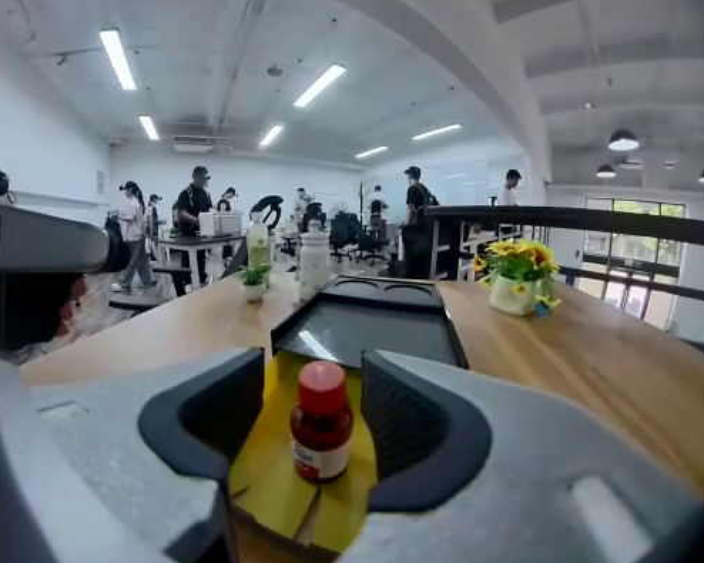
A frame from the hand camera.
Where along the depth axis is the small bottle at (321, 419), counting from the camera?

approximately 0.12m

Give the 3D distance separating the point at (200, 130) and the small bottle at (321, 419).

approximately 6.23m

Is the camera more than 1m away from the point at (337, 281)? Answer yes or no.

no

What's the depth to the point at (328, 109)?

approximately 3.93m

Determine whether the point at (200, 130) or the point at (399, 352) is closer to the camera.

the point at (399, 352)

